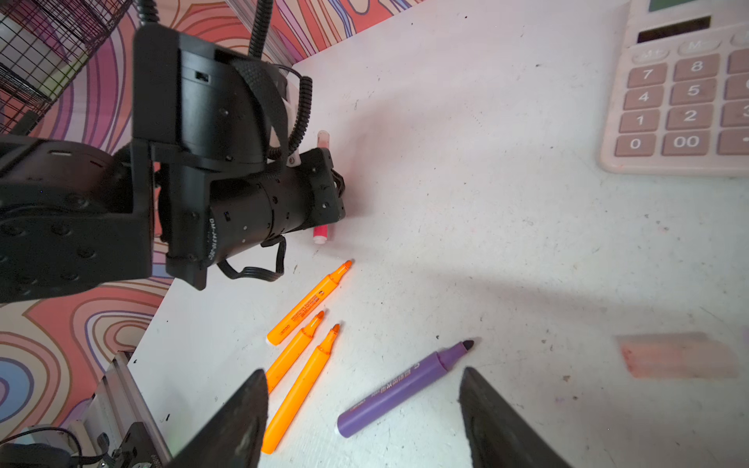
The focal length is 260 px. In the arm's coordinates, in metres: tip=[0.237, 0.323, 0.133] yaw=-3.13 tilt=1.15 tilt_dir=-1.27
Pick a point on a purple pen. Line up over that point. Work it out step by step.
Purple pen: pixel (405, 385)
Spot straight below the gripper: (453, 401)
Error right in the picture ≈ -0.028 m
Error up in the picture ≈ 0.009 m
Picture right, in the arm's axes = (cos(yaw), sin(yaw)) = (cos(-3.13), sin(-3.13)) = (-1.000, -0.012)
Picture up, in the arm's axes = (-sin(yaw), cos(yaw)) = (0.012, -1.000)
Move = error right × picture right + error up × picture up = -0.028 × (-1.000, -0.012) + 0.009 × (0.012, -1.000) = (0.028, -0.009) m
Target = tip + move = (0.237, 0.323) + (0.028, -0.009) = (0.265, 0.314) m
Length of the move = √(0.028² + (-0.009)²) = 0.029 m
Already lined up (within 0.02 m)? 0.029 ≥ 0.02, so no
